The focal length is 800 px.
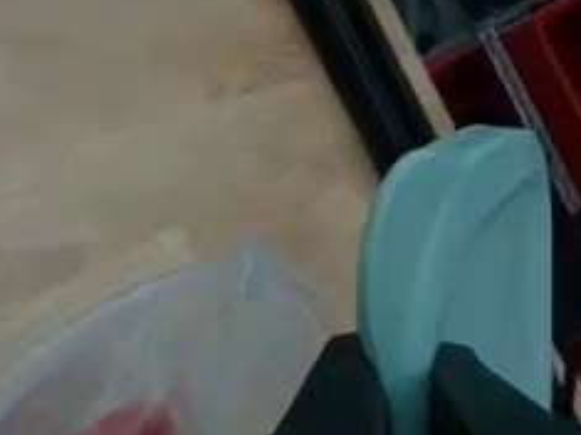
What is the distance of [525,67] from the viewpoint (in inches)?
70.36

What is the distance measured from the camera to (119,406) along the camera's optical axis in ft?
0.85

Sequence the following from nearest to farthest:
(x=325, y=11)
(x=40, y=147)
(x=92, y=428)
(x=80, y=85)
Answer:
(x=92, y=428), (x=40, y=147), (x=80, y=85), (x=325, y=11)

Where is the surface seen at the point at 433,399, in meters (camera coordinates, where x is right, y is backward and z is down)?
(0.017, -0.093, 0.021)

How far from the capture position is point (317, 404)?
83 mm

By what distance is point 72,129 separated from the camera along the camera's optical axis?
0.968 feet

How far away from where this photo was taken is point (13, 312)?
242mm

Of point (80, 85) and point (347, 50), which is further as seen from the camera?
point (347, 50)

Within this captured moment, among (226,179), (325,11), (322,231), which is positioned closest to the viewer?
(226,179)

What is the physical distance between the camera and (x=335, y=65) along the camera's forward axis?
0.50 meters

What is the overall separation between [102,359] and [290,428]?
0.639 feet

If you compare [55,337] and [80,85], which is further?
[80,85]

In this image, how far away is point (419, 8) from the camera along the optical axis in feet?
9.99

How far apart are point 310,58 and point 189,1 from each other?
107mm

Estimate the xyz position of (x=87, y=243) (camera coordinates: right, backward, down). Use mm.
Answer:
(-69, -277, 9)

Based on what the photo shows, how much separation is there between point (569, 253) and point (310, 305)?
19.0 centimetres

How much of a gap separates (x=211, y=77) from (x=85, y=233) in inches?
5.26

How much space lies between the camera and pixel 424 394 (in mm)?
96

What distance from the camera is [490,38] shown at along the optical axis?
1.82 m

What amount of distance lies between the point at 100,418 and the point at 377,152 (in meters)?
0.29

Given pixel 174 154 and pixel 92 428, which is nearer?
pixel 92 428

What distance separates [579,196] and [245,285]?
1.58 meters

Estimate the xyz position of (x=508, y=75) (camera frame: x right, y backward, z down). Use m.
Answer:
(0.498, -1.806, -0.324)
